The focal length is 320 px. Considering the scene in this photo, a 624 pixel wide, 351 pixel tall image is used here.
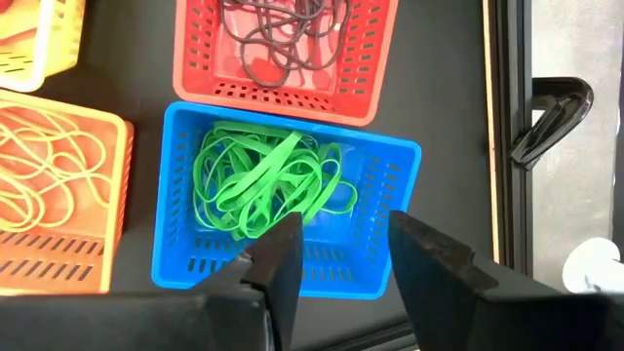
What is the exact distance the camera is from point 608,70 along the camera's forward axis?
3.962 feet

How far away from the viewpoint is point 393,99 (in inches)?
9.84

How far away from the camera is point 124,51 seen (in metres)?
0.208

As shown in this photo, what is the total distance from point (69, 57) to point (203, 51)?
0.078m

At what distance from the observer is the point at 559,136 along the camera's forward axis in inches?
9.54

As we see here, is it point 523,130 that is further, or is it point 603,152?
point 603,152

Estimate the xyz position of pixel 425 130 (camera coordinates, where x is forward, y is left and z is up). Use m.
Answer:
(0.261, -0.095, 0.037)

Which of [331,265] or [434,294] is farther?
[331,265]

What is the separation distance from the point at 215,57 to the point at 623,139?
171.6cm

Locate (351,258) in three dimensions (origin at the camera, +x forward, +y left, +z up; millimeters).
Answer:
(252, -32, -66)

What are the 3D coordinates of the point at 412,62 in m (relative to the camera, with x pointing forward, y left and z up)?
(0.245, -0.079, 0.087)

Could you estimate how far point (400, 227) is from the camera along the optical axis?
3.59 inches

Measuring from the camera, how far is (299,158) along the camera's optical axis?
20.9 cm

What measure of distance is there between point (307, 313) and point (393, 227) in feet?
0.705

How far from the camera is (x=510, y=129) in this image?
0.259 metres

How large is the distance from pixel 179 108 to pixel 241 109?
1.26 inches

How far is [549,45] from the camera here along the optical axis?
1.133 meters

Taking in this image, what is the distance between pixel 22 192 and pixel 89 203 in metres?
0.038

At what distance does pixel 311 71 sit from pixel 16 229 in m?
0.230

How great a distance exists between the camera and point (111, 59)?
20.8cm

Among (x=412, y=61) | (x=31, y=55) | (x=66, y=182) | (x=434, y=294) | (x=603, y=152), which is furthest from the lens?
(x=603, y=152)

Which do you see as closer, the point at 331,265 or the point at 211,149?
the point at 211,149

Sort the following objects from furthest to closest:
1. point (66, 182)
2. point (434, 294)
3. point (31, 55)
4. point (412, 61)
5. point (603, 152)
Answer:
point (603, 152)
point (412, 61)
point (66, 182)
point (31, 55)
point (434, 294)
